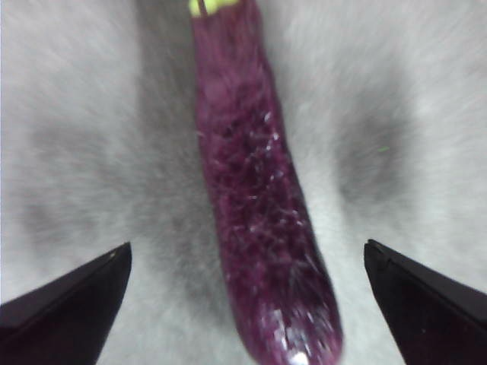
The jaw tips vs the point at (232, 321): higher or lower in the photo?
higher

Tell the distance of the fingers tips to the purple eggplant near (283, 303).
22 mm

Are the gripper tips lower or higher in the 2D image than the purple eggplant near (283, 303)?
higher

